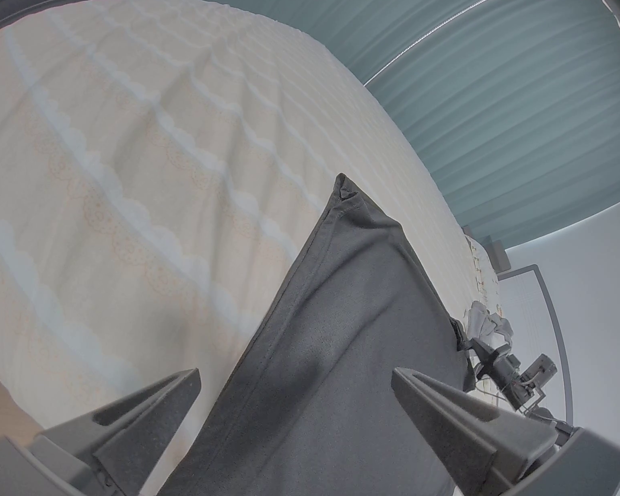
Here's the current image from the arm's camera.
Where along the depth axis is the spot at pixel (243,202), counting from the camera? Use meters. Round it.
Roughly 0.17 m from the viewpoint.
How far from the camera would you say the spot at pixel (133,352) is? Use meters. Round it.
Maybe 0.08 m.
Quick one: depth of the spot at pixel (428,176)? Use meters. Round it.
1.05 m from the camera.
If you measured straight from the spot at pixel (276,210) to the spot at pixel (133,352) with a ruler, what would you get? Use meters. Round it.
They're about 0.15 m apart.
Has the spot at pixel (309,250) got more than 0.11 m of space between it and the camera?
Yes
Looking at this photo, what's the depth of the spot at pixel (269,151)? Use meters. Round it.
0.21 m, roughly.
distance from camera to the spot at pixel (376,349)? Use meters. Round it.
0.20 m.
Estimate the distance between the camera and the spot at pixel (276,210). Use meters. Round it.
The camera is 0.19 m from the spot at pixel (276,210).
